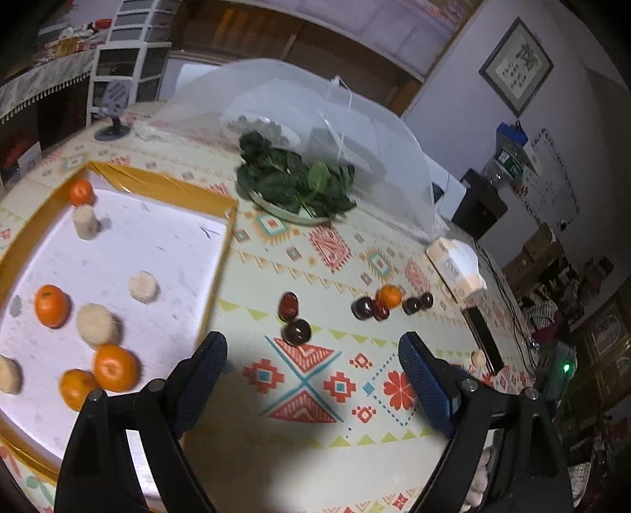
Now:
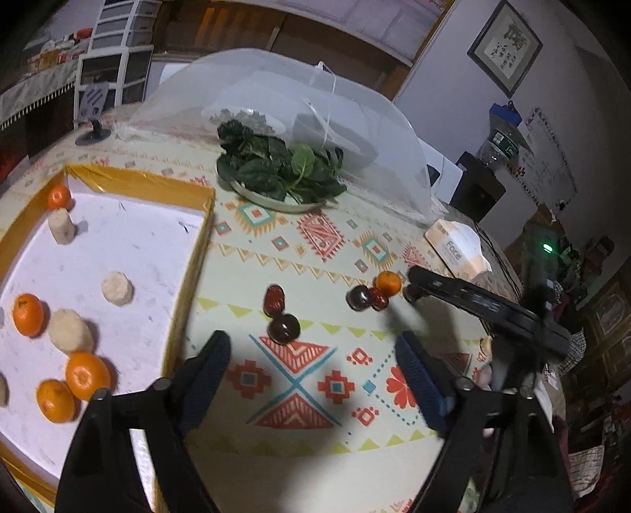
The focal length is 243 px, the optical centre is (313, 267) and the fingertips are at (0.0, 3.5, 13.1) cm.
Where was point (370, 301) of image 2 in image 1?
[373, 312]
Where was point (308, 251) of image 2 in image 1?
[319, 262]
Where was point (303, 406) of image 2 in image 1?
[310, 402]
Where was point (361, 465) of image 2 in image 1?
[358, 458]
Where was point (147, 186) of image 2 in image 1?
[170, 189]
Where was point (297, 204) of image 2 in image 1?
[310, 217]
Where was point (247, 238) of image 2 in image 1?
[263, 246]
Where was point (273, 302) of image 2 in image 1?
[288, 308]
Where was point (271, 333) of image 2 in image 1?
[285, 336]
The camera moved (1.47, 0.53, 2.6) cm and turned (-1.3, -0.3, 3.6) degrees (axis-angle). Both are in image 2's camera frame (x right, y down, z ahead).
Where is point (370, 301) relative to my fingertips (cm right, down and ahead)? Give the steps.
In image 1: (373, 312)
Lens distortion: small
With the camera's turn undone = (373, 312) rotated by (1.3, 0.3, -3.6) degrees = (377, 303)
Disparity in x = 377 - 370 = 7 px, too small to triangulate
Estimated depth ≈ 26.4 cm
Right of the camera ≈ 6.4 cm
Down from the camera ≈ 3.8 cm
From the fingertips = (right, down, depth) - fingertips = (6.4, 3.8, 26.4) - (0.0, 3.5, 13.1) = (6.4, 0.3, 13.3) cm
Would closing now pinch that exact spot? no
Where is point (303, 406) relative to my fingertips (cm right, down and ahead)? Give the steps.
In image 1: (310, 402)
Lens distortion: too large to triangulate
Estimated depth ≈ 17.7 cm
Right of the camera ≈ -0.8 cm
Down from the camera ≈ 11.5 cm
From the fingertips = (right, down, depth) - fingertips = (-0.8, 11.5, 17.7) - (0.0, 3.5, 13.1) = (-0.8, 8.0, 4.6) cm
Would closing now pinch that exact spot? no
